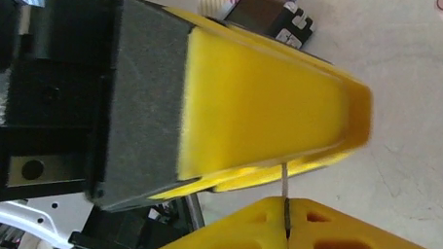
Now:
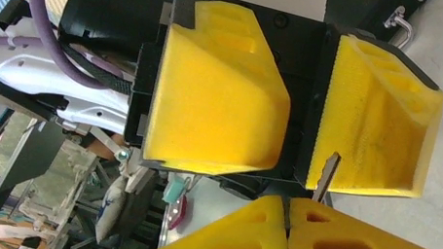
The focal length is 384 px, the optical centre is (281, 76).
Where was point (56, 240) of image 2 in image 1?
out of view
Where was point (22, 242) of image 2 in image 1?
out of view
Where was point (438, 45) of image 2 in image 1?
hidden
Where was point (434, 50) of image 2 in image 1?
hidden
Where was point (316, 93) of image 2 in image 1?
moved
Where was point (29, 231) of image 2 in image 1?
out of view
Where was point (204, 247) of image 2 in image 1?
on the gripper
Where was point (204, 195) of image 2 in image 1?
out of view
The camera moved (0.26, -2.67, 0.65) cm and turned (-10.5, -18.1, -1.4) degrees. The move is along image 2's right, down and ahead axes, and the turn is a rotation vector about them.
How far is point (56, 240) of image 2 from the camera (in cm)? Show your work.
Same point in image 1: out of view, so can't triangulate
Estimated depth ≈ 283.6 cm
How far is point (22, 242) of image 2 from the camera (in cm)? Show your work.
Same point in image 1: out of view, so can't triangulate
Estimated depth ≈ 288.9 cm
